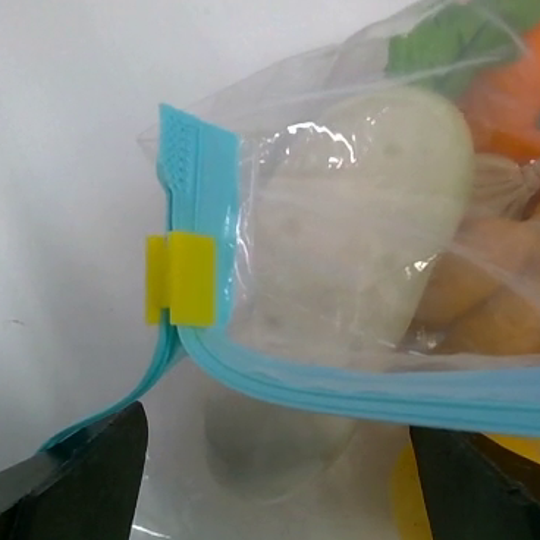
After a 180-degree roll of the camera about its lens axis, is the fake food at pixel (370,182) pictured to the right or left of the yellow slider at pixel (179,278)?
Left.

Suppose a radar at the camera lens pinged once. Would the echo off the yellow slider at pixel (179,278) arrive before the echo off the fake food at pixel (370,182)?
Yes.

If a laser pointer's dot moved from the yellow slider at pixel (179,278) to the fake food at pixel (370,182) on a screen displaying this picture, would it travel left or right?
Right.

With view-space z negative in front of the camera, would the fake food at pixel (370,182) or the yellow slider at pixel (179,278) have a z of smaller magnitude? Answer the fake food at pixel (370,182) or the yellow slider at pixel (179,278).
The yellow slider.

